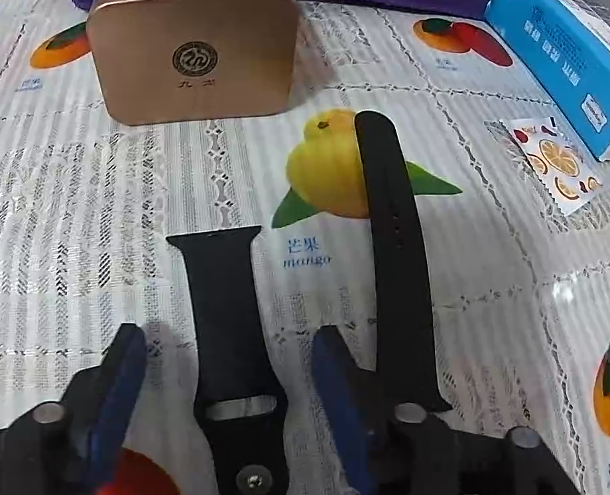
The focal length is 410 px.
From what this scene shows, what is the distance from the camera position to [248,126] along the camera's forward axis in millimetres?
174

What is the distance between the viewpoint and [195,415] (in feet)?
0.365

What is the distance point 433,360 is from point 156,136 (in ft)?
0.464

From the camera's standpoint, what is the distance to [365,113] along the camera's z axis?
188 mm

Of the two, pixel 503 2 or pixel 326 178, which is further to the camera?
pixel 503 2

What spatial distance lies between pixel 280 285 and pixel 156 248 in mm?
45

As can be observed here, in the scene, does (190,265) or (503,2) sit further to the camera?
(503,2)

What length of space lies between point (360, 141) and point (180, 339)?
0.113 meters

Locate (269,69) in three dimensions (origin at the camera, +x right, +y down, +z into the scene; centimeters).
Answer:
(-1.3, -7.3, 15.7)

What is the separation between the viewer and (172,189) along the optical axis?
5.91 inches

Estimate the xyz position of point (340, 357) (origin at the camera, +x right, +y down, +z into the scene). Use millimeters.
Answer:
(9, 28, 100)

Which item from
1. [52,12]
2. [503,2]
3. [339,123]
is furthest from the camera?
[503,2]

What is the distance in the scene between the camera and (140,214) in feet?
0.466

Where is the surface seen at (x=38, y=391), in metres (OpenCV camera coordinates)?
(-0.082, 0.048, 0.103)

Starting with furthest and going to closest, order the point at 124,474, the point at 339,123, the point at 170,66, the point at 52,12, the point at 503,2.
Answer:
the point at 503,2
the point at 52,12
the point at 339,123
the point at 170,66
the point at 124,474

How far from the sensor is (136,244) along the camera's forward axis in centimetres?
13.5

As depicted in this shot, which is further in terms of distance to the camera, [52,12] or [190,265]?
[52,12]

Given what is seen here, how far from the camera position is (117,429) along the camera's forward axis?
7.6cm

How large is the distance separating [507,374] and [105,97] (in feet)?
0.635

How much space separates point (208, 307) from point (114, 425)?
0.057m

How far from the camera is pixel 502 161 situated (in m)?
0.191

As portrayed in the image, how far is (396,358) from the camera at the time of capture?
0.424ft

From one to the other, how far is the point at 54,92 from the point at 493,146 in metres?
0.231
